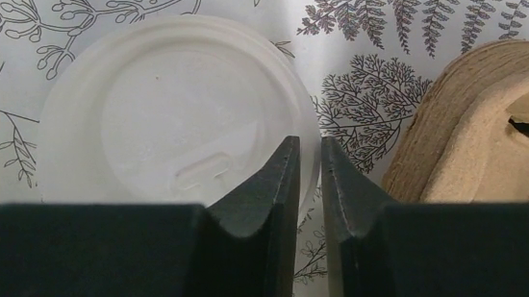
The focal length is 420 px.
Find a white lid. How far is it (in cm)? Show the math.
Location: (176, 105)
Edges: (45, 106), (315, 115)
Apparent size = sqrt((315 - 45)^2 + (115 - 106)^2) = 270 px
Physical size ≈ 11.8 cm
Distance = focal length * physical size / apparent size = 420 * 11.8 / 270 = 18.4 cm
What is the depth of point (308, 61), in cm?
19.1
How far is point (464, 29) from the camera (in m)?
0.198
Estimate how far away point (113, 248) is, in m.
0.032
